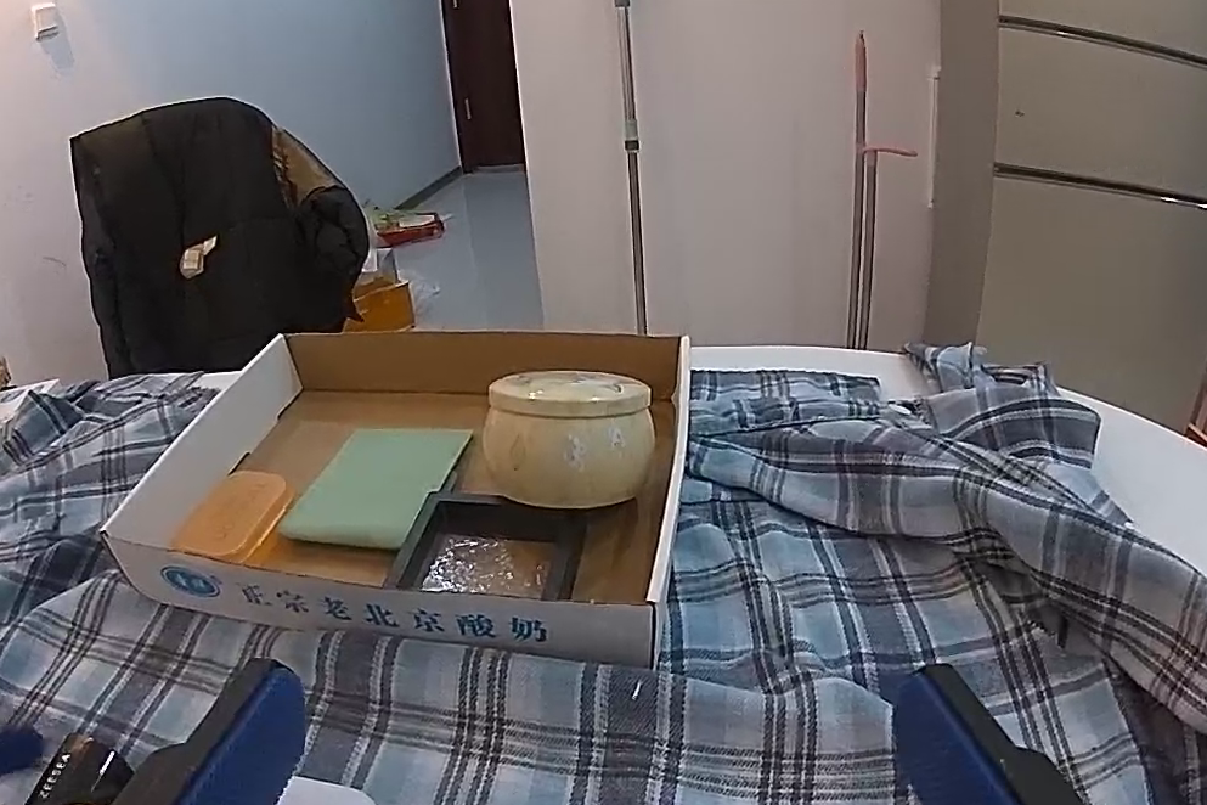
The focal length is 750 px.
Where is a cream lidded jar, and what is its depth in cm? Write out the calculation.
Pixel: (571, 439)
Edge pixels: (479, 435), (655, 443)
Span in pixels = √((655 - 479)² + (443 - 435)²) = 176 px
Real span ≈ 7.3 cm
Distance = focal length · real span / span in pixels = 750 · 7.3 / 176 = 31.1 cm
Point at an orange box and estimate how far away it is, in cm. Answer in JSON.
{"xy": [231, 512], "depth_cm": 31.3}
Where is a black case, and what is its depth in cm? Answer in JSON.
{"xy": [79, 771], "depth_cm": 18.9}
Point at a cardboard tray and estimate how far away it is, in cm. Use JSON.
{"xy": [401, 607], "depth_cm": 25.3}
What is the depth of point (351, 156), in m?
3.109
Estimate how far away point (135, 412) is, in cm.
40.2
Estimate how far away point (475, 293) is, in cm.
259.3
